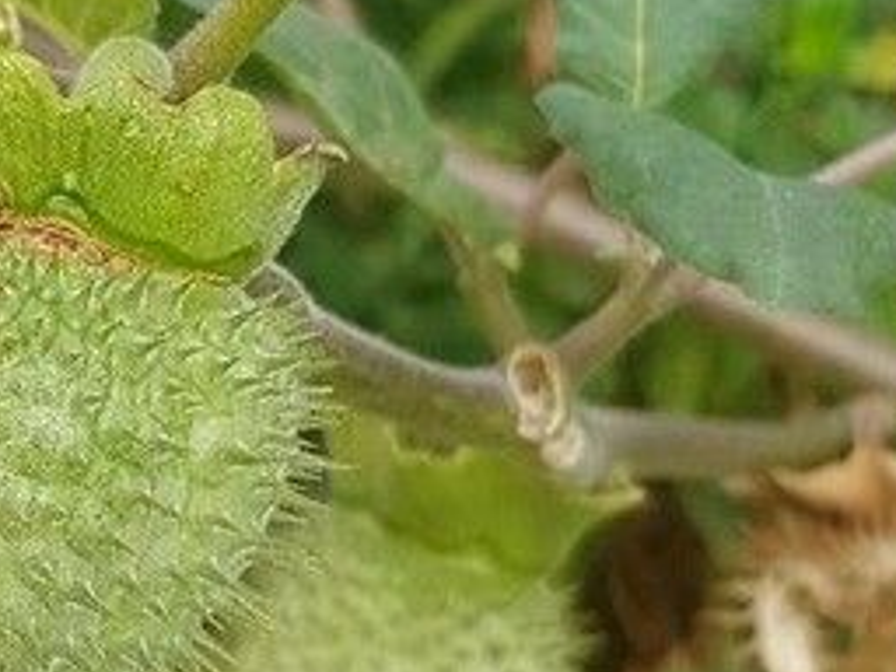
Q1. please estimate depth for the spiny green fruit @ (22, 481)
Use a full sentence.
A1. The z-distance from the camera to the spiny green fruit @ (22, 481) is 28.0 centimetres.

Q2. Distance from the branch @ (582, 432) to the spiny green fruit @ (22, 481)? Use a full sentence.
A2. Going straight from the spiny green fruit @ (22, 481) to the branch @ (582, 432) covers 6.7 centimetres.

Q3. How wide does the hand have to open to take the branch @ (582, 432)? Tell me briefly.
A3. Width-wise, the branch @ (582, 432) comes in at 0.5 centimetres.

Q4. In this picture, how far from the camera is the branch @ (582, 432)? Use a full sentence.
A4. As far as I can tell, the branch @ (582, 432) is 33.0 centimetres from the camera.

